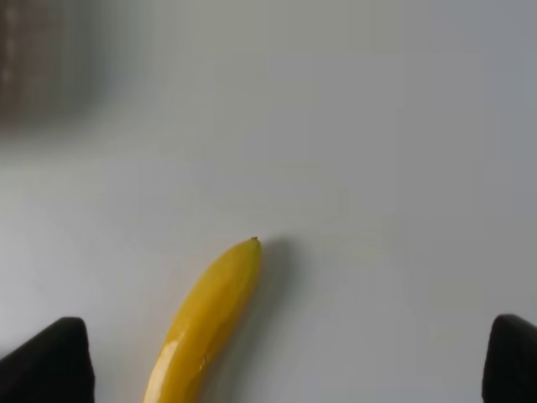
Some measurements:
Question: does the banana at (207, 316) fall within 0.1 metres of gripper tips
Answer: no

